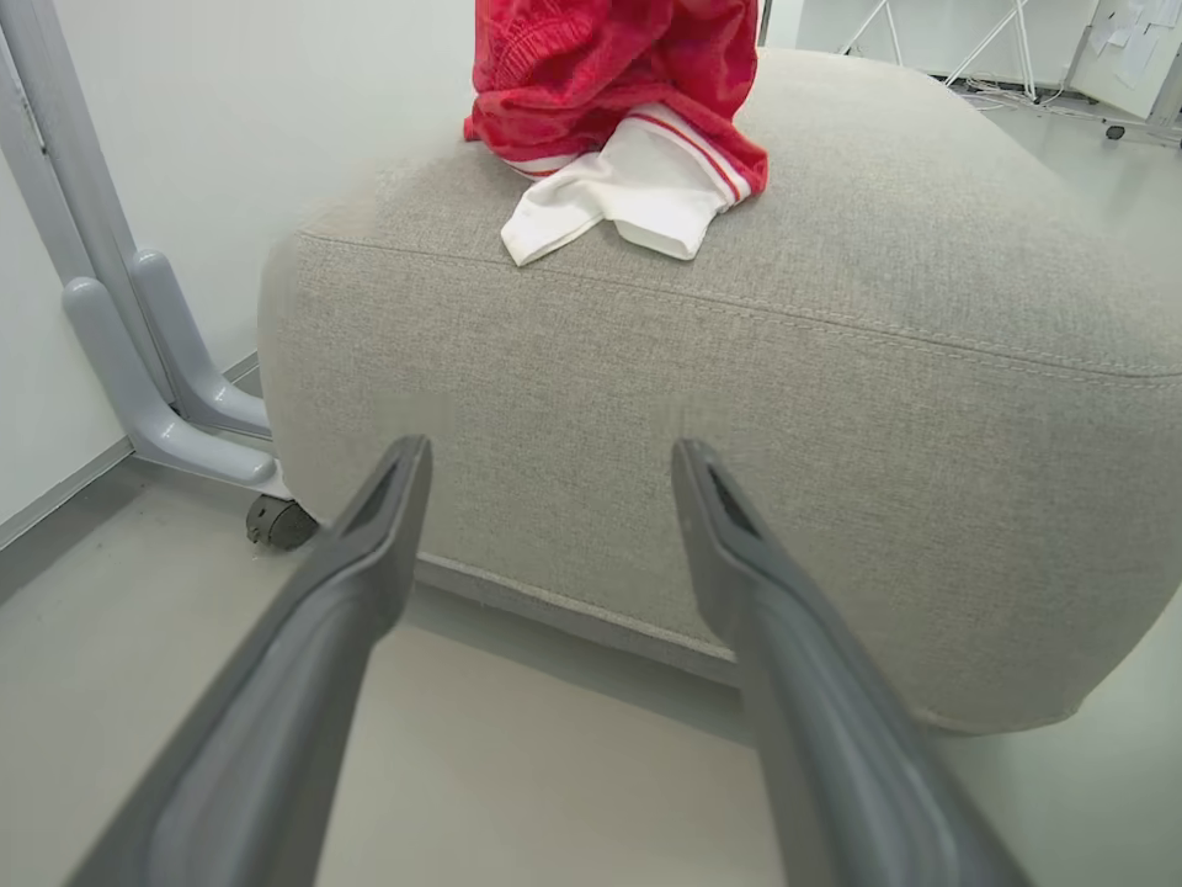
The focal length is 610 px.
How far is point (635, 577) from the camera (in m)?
0.340
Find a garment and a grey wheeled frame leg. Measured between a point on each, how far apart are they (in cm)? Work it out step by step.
Garment: pixel (612, 78), depth ≈ 29.5 cm
Grey wheeled frame leg: pixel (213, 404), depth ≈ 59.4 cm
Difference across the image ≈ 38.5 cm
Depth difference = 59.4 - 29.5 = 29.9 cm
Distance = sqrt(difference across the image^2 + depth difference^2) = sqrt(38.5^2 + 29.9^2) = 48.7 cm
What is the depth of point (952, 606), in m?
0.277
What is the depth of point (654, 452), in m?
0.293
